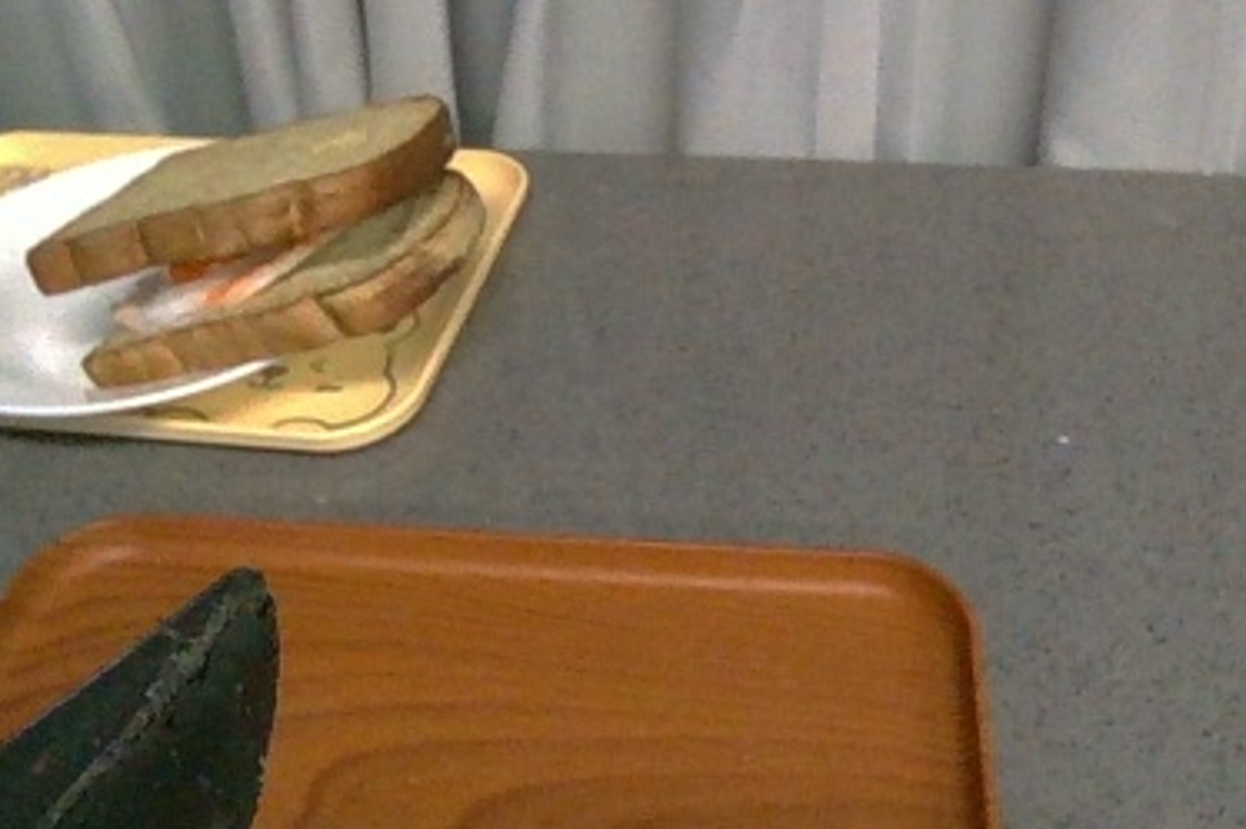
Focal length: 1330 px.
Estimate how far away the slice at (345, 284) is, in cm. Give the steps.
Actual size ≈ 14.0 cm
Edge pixels: (137, 385), (482, 219)
Size in the image = √((482 - 137)² + (385 - 219)²) = 383 px
Depth = focal length × actual size / size in the image = 1330 × 14.0 / 383 = 48.6 cm
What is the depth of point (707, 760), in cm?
37.4
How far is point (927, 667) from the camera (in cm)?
40.3
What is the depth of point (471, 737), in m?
0.382
